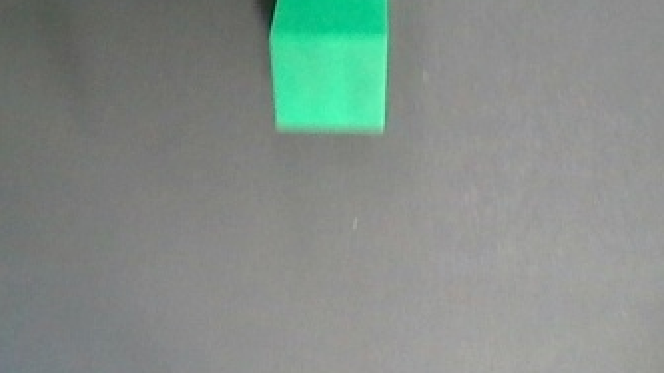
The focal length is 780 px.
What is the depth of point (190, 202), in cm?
32.7
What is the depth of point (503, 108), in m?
0.286
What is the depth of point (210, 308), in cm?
37.1
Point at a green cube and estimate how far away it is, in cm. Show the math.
Pixel: (328, 42)
Edge pixels: (272, 55), (387, 55)
Size in the image = 387 - 272 = 115 px
Actual size ≈ 3.5 cm
Depth = focal length * actual size / size in the image = 780 * 3.5 / 115 = 23.7 cm
